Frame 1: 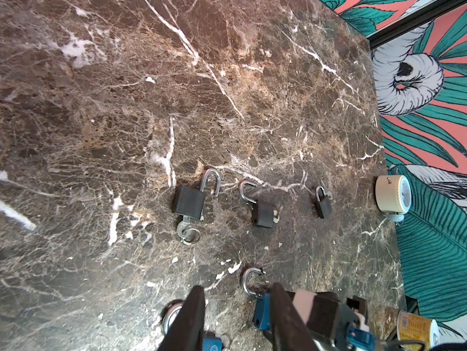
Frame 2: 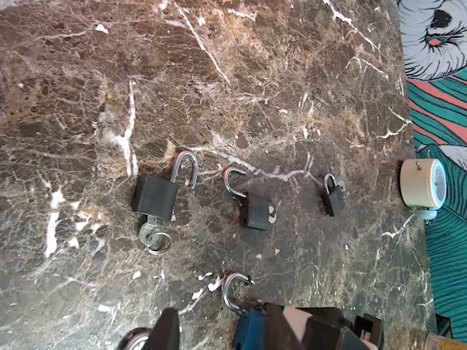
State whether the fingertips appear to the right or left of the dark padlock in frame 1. Left
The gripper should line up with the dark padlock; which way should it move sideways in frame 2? Right
